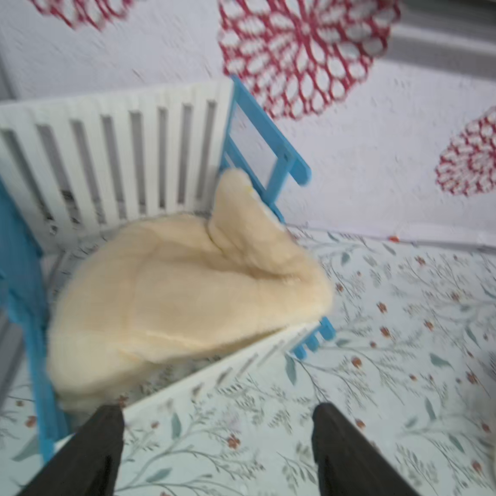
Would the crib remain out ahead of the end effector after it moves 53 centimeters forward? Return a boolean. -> false
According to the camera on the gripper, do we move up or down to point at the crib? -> Up.
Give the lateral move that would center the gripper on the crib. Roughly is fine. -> Estimate: 19 centimeters left.
